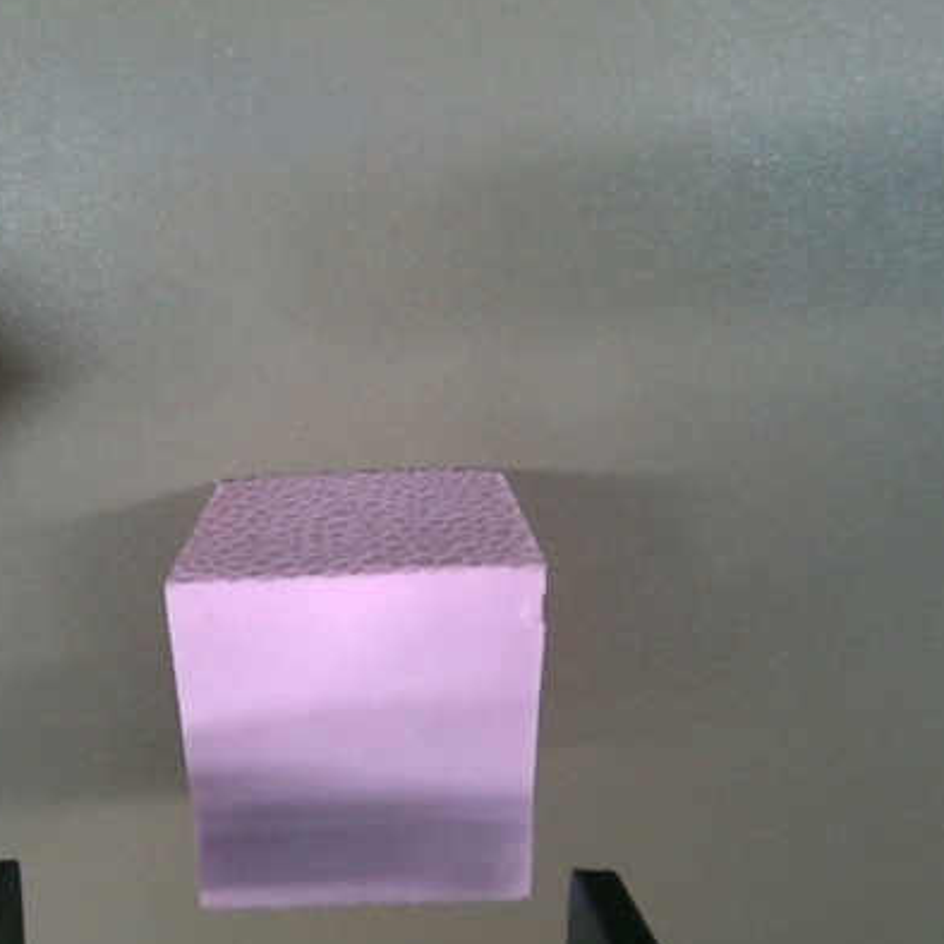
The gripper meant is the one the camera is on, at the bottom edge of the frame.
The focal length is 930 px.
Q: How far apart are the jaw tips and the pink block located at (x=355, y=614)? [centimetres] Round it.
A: 6
